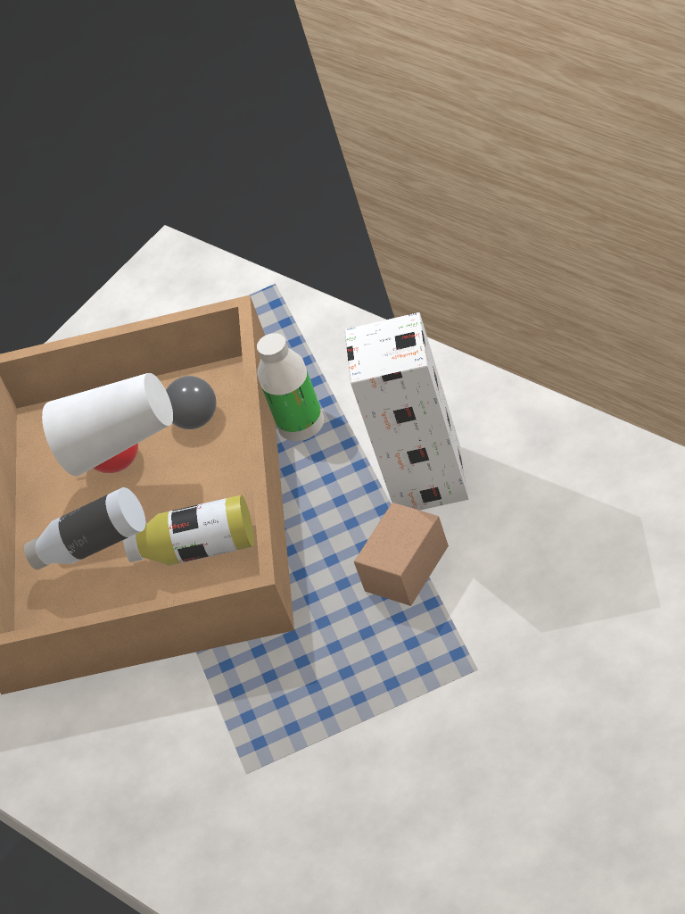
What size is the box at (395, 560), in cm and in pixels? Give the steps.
Actual span ≈ 9.4 cm
Endpoints: (375, 594), (426, 512)
Apparent span = sqrt((426 - 375)^2 + (594 - 512)^2) = 97 px
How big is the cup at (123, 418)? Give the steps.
Actual span ≈ 13.1 cm
Endpoints: (48, 444), (170, 403)
Apparent span = sqrt((170 - 48)^2 + (444 - 403)^2) = 129 px
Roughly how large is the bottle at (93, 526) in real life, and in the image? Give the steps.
Actual span ≈ 12.8 cm
Endpoints: (27, 558), (140, 505)
Apparent span = sqrt((140 - 27)^2 + (558 - 505)^2) = 125 px
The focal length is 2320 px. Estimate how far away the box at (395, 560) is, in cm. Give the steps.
Depth = focal length * actual span / apparent span = 2320 * 9.4 / 97 = 224.8 cm
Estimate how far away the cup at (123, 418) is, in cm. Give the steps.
Depth = focal length * actual span / apparent span = 2320 * 13.1 / 129 = 235.6 cm
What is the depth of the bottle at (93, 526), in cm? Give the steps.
Depth = focal length * actual span / apparent span = 2320 * 12.8 / 125 = 237.6 cm
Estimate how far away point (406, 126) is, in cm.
278.6
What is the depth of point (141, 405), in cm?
231.7
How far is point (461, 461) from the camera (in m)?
2.34
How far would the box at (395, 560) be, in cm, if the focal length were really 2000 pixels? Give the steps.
Depth = focal length * actual span / apparent span = 2000 * 9.4 / 97 = 193.8 cm
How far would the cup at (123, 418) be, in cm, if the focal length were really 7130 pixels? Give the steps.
Depth = focal length * actual span / apparent span = 7130 * 13.1 / 129 = 724.1 cm
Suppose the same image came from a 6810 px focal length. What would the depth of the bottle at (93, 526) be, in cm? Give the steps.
Depth = focal length * actual span / apparent span = 6810 * 12.8 / 125 = 697.3 cm
